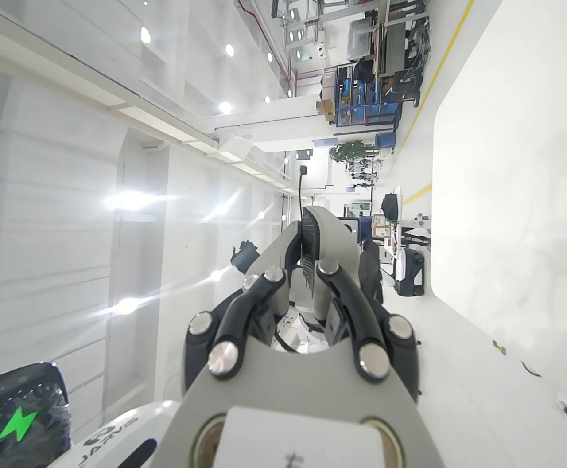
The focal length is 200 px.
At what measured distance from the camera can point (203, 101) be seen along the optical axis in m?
4.858

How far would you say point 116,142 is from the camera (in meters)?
3.432

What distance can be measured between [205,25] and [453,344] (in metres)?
7.116

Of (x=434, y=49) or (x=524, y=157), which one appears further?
(x=434, y=49)

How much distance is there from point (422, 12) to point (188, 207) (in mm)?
5536

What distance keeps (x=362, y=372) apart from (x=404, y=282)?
112.18 inches

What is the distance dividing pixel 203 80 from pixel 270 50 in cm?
289.0

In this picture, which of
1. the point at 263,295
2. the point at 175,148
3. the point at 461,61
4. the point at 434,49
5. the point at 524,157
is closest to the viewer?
the point at 263,295

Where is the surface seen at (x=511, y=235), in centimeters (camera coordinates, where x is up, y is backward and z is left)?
(-2.7, -31.0, -33.1)

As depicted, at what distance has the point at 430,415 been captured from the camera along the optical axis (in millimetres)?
1923

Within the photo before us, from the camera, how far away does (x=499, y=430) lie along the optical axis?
3.846ft

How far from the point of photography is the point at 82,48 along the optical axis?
2592 mm

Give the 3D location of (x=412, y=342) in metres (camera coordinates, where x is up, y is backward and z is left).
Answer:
(-0.047, -0.075, -0.043)

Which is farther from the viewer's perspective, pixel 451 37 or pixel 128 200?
pixel 128 200

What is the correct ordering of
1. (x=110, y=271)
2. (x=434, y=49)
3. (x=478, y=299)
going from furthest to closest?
(x=110, y=271)
(x=434, y=49)
(x=478, y=299)

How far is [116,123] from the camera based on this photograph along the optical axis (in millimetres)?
3373

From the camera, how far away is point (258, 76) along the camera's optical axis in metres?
6.136

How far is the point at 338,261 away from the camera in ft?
0.370

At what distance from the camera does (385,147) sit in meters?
5.071

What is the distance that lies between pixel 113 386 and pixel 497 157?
18.927 ft

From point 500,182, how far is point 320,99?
15.980 ft

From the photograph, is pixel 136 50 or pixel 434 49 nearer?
pixel 434 49

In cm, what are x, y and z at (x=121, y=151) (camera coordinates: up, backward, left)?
(120.3, -352.5, 318.6)
